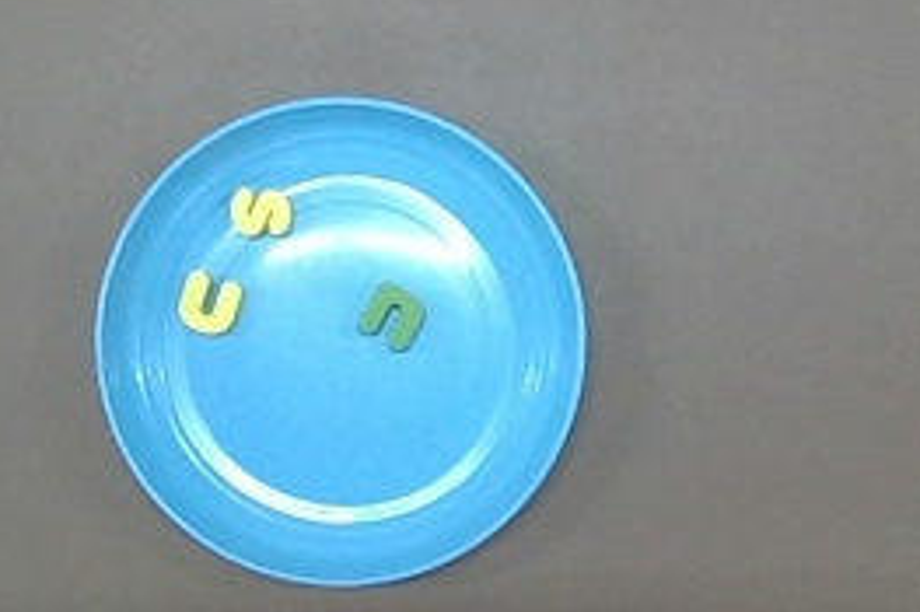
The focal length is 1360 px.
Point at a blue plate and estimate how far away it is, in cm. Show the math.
Location: (341, 309)
Edges: (168, 170), (512, 514)
Apparent span = sqrt((512 - 168)^2 + (514 - 170)^2) = 486 px
Actual span ≈ 19.7 cm
Distance = focal length * actual span / apparent span = 1360 * 19.7 / 486 = 55.1 cm
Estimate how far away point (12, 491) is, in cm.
56.9
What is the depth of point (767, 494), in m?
0.579
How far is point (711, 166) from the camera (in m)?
0.576
